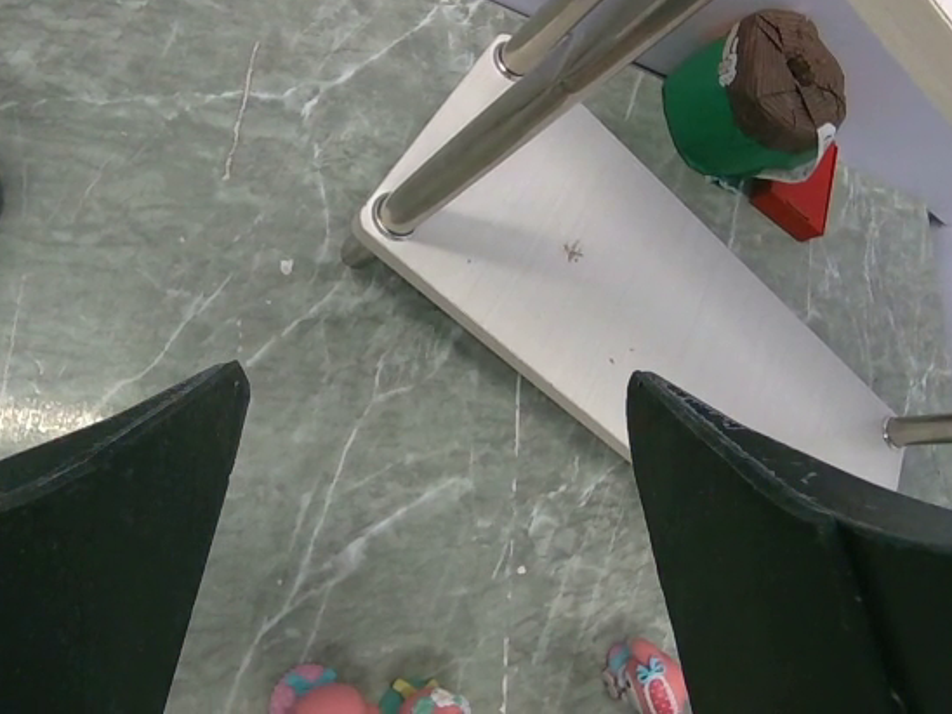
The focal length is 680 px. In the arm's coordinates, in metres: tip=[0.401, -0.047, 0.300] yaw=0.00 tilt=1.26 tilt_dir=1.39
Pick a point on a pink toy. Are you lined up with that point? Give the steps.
Pink toy: at (641, 674)
Going straight down, the gripper lands at: (207, 470)
Error right in the picture ≈ 0.276 m
Error up in the picture ≈ -0.117 m
Picture right, in the arm's axes = (cos(yaw), sin(yaw)) = (cos(0.00), sin(0.00)) = (1.000, 0.000)
Picture up, in the arm's axes = (-sin(yaw), cos(yaw)) = (0.000, 1.000)
Move = error right · picture right + error up · picture up = 0.276 · (1.000, 0.000) + (-0.117) · (0.000, 1.000) = (0.276, -0.117) m
Target = tip + move = (0.401, -0.047) + (0.276, -0.117) = (0.677, -0.164) m
Length of the move = √(0.276² + (-0.117)²) = 0.300 m
Lined up (within 0.02 m)? 0.300 ≥ 0.02, so no
